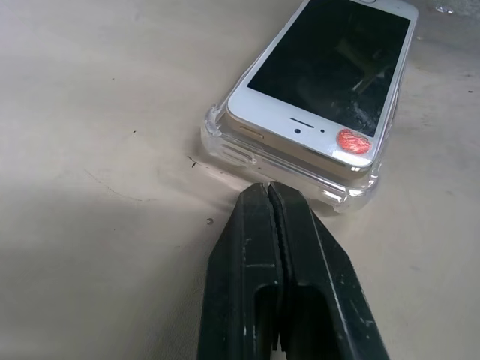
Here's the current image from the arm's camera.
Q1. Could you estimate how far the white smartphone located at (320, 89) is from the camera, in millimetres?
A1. 116 millimetres

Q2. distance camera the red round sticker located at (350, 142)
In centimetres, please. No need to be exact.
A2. 10 centimetres

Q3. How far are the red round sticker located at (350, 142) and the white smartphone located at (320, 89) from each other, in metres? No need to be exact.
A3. 0.03 metres

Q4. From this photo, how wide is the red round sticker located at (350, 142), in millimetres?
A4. 12 millimetres

